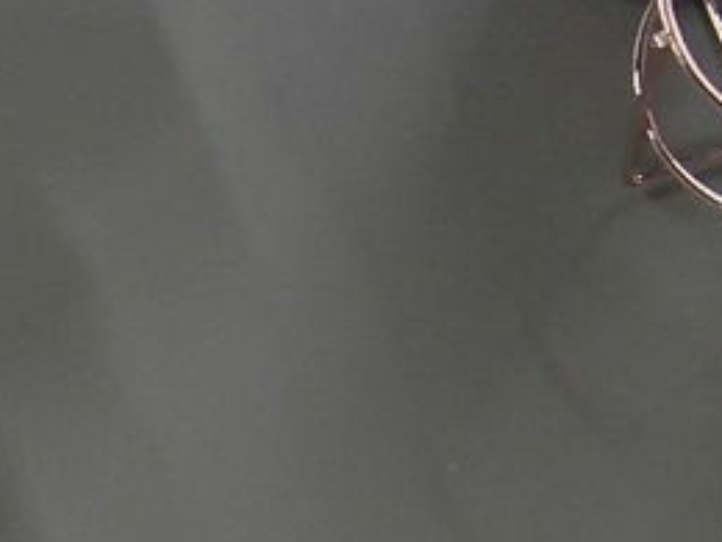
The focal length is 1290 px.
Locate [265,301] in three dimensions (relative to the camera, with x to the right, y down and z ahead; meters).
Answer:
(-0.030, 0.010, 0.407)

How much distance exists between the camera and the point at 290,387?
1.311 ft

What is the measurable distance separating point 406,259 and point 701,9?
0.119 m

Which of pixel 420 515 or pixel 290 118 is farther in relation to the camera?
pixel 290 118

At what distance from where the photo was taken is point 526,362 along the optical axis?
39.4 centimetres

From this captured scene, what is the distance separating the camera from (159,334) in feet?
1.339

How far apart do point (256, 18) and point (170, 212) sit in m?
0.070

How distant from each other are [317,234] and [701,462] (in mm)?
134

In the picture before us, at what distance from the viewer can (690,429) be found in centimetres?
38.4

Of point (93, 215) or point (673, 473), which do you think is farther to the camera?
point (93, 215)

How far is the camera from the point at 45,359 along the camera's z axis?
1.348 ft

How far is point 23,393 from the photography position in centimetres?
40.9

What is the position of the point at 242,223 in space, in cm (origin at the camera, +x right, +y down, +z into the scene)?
(-3.8, -1.5, 41.3)

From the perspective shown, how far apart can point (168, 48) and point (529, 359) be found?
157mm

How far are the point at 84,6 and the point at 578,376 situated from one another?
0.670ft

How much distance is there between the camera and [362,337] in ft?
1.315

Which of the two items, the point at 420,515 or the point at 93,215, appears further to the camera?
the point at 93,215

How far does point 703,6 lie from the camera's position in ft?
1.353

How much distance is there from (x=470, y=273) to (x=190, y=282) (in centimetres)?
8.9

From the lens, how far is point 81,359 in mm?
409

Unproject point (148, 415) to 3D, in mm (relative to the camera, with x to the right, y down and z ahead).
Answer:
(-67, 46, 403)
